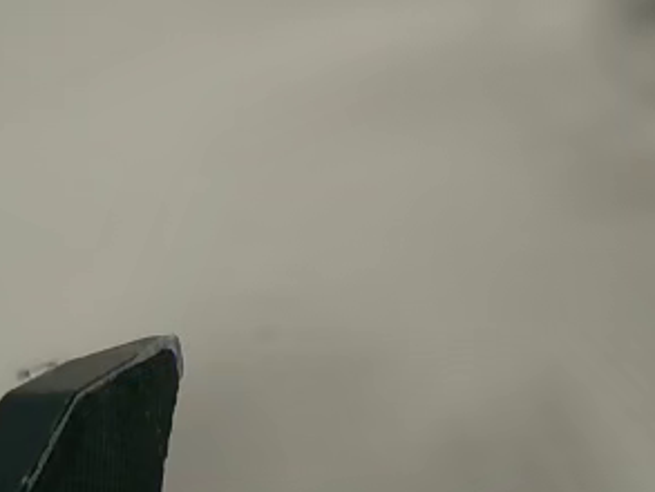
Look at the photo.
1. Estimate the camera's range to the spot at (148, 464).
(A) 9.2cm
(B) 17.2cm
(A)
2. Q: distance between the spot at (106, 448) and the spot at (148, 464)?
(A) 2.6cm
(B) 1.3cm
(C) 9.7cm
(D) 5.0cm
(B)
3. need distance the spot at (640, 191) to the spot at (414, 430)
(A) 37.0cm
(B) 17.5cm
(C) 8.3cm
(C)
